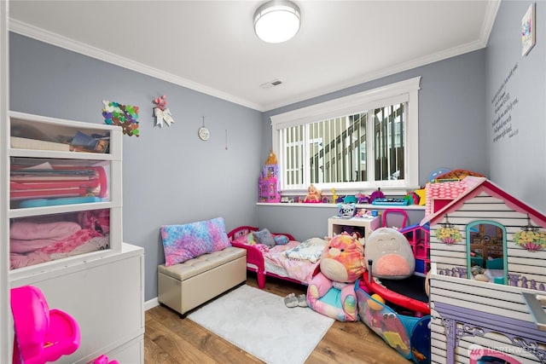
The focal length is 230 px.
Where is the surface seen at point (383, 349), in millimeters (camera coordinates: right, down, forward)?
(849, 1292, 1756)

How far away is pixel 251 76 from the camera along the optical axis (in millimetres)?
2863

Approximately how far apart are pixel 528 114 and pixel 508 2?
2.80ft

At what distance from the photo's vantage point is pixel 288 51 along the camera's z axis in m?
2.33

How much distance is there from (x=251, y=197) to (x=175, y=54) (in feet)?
7.50

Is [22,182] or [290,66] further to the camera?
[290,66]

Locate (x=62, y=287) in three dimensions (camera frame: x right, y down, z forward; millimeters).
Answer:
(-975, 491, 1060)

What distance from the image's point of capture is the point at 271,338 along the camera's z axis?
6.31 feet

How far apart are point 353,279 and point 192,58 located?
2.82 meters

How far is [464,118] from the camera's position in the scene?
2.36 m

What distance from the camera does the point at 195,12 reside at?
1.79 m

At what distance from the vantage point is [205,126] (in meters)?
3.13

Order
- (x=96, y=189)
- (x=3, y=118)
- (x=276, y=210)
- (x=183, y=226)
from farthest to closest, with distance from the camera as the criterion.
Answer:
(x=276, y=210), (x=183, y=226), (x=96, y=189), (x=3, y=118)

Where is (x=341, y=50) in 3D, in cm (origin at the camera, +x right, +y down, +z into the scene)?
(70, -134, 233)

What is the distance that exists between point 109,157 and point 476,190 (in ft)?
6.11

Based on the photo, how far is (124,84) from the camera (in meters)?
2.40

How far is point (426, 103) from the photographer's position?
257 centimetres

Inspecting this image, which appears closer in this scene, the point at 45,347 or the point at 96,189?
the point at 45,347

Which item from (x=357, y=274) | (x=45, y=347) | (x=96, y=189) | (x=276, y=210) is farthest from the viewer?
(x=276, y=210)

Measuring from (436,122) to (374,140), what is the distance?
2.27 feet

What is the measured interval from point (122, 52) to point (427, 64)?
10.6 feet

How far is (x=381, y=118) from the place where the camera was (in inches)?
117

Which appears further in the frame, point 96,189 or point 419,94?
point 419,94
